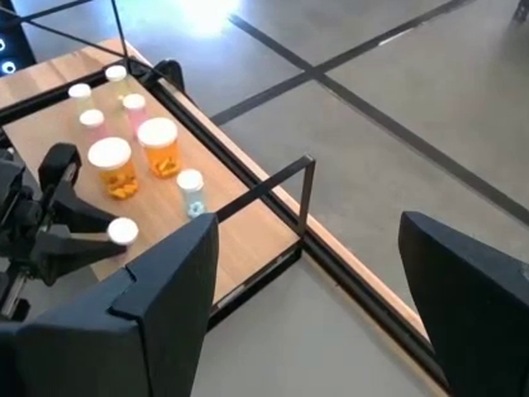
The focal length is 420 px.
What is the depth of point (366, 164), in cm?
174.6
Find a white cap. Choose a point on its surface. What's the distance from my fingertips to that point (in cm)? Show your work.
Where the fingertips would meet: pixel (321, 239), depth: about 10.9 cm
White cap: pixel (109, 153), depth: about 46.0 cm
Forward = object depth - fingertip depth = 46.0 - 10.9 = 35.1 cm
Right of the fingertips: about -19.9 cm
Down from the fingertips: about -3.5 cm
Straight-line distance = sqrt(forward^2 + right^2 + down^2) = sqrt(35.1^2 + (-19.9)^2 + (-3.5)^2) = 40.5 cm
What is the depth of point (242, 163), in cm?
56.8
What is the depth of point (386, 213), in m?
1.575
